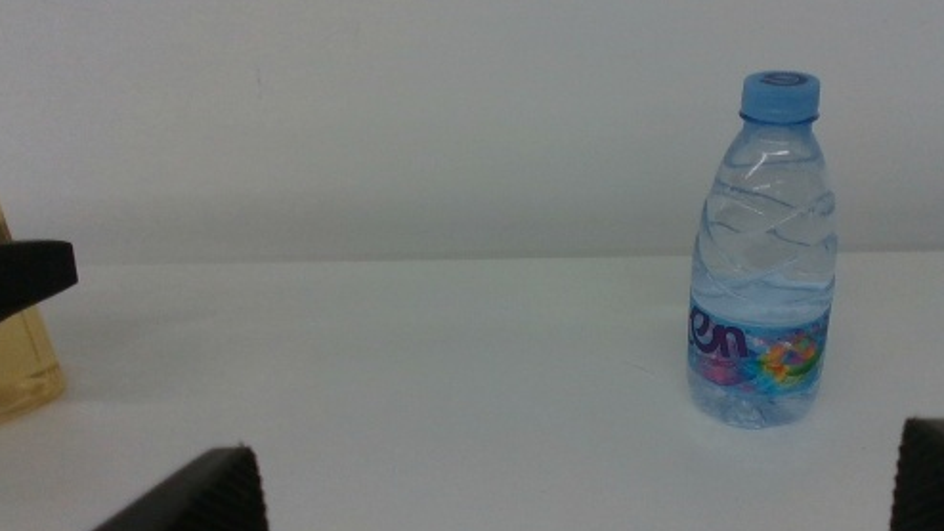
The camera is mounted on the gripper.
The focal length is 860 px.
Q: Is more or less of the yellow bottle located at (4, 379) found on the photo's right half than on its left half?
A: Less
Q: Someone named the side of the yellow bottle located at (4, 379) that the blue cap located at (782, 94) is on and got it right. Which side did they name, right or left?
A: Right
